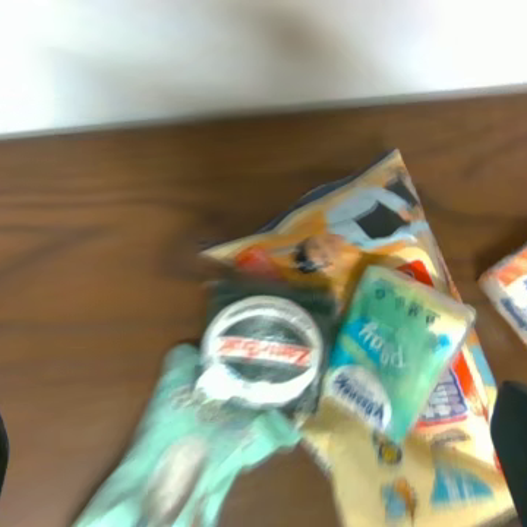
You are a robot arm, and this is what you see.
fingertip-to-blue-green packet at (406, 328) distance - 14.1 cm
